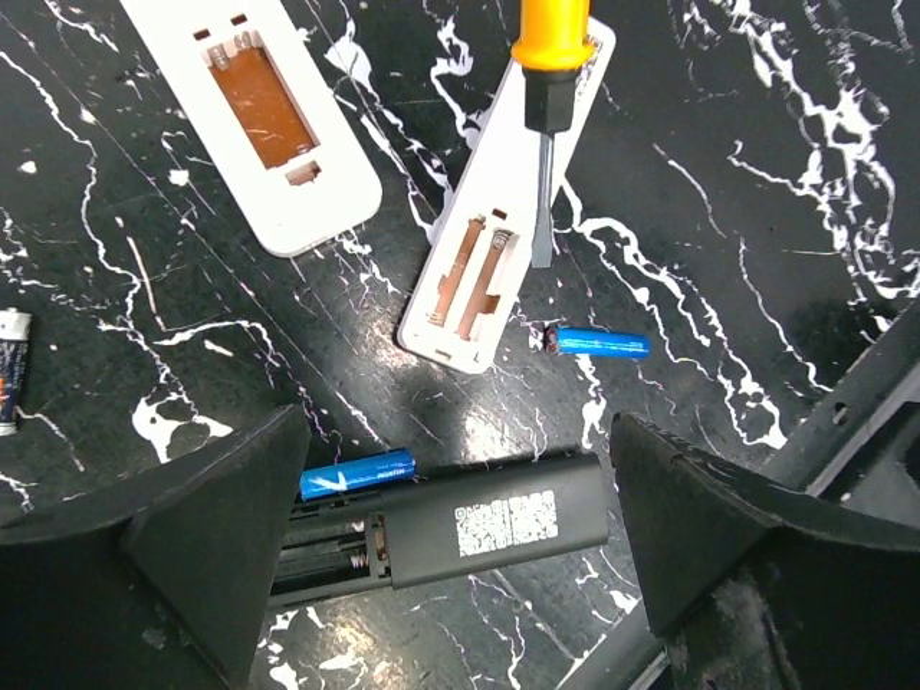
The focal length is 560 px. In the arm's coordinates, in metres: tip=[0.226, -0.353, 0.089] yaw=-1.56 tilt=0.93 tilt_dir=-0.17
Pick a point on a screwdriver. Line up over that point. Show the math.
Screwdriver: at (551, 49)
Spot straight below the gripper: (411, 405)
Offset right in the image ≈ 0.013 m
Offset up in the image ≈ 0.086 m
Image right, in the arm's axes = (cos(yaw), sin(yaw)) = (cos(-1.56), sin(-1.56)) = (0.011, -1.000)
Image up, in the arm's axes = (-sin(yaw), cos(yaw)) = (1.000, 0.011)
Move = offset right × image right + offset up × image up = 0.013 × (0.011, -1.000) + 0.086 × (1.000, 0.011) = (0.086, -0.012) m
Goal = tip + move = (0.226, -0.353) + (0.086, -0.012) = (0.312, -0.365) m
Length of the move = √(0.086² + (-0.012)²) = 0.087 m
Lined up before moving (within 0.02 m)? 0.087 ≥ 0.02, so no
